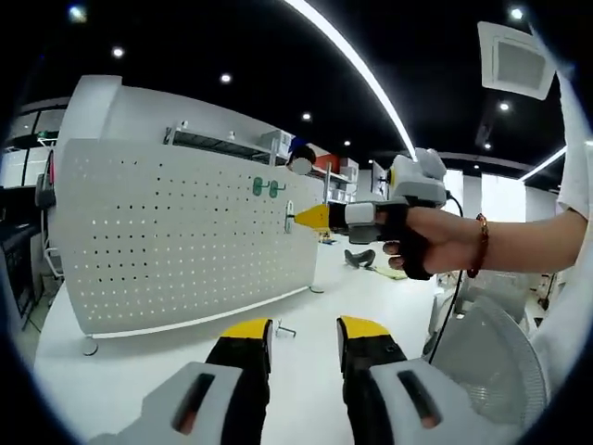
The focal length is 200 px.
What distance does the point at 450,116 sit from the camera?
238.6 centimetres

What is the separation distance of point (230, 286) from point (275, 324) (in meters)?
0.139

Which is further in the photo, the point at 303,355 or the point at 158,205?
the point at 303,355

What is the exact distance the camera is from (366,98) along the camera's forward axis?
270.4 cm

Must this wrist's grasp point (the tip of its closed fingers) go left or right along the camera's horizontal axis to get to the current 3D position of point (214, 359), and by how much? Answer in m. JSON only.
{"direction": "left", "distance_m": 0.036}

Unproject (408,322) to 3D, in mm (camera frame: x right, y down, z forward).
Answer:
(293, 260, 434)

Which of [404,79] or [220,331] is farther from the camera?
[404,79]

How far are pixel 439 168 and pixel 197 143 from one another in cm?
271.1

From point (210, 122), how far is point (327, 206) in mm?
3115

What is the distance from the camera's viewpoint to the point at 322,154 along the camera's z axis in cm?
487.8

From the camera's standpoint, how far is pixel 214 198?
37.2 cm

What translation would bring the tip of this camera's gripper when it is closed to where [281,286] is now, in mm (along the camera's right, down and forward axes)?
(-57, 127, 439)

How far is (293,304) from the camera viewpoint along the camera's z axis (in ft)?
1.758

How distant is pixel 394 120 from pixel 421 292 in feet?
9.667

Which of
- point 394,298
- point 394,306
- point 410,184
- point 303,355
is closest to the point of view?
point 410,184

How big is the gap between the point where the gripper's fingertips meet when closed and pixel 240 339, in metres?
0.050

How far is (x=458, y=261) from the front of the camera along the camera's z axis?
151 millimetres

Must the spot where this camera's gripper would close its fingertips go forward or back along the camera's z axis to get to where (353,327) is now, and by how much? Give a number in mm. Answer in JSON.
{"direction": "back", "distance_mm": 33}

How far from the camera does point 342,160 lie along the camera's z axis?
517.7cm

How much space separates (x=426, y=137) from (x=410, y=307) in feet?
14.916

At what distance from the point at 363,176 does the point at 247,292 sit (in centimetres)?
580.8

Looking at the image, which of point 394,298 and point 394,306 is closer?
point 394,306

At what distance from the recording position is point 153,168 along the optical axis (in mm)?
265

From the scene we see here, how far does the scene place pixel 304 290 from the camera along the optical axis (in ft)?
2.112

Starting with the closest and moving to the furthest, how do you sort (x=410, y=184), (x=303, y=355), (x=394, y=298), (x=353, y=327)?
(x=353, y=327) → (x=410, y=184) → (x=303, y=355) → (x=394, y=298)

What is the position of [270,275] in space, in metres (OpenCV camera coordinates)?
(-0.085, 0.133, 0.522)

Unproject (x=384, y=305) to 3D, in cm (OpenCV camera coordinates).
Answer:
(26.6, 24.8, 54.7)
